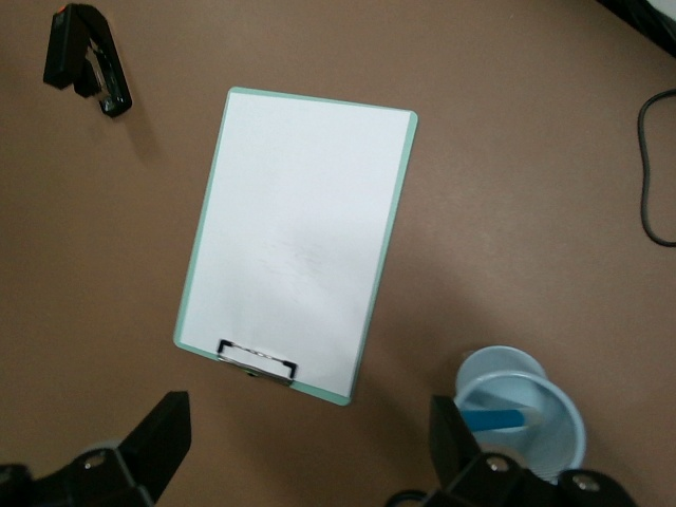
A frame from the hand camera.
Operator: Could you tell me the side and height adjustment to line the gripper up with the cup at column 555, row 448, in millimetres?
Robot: It needs 173 millimetres to the right and 101 millimetres down.
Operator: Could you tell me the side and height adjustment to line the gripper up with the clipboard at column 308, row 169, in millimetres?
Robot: It needs 20 millimetres to the left and 119 millimetres up.
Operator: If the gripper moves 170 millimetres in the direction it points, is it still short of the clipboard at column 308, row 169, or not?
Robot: Yes.
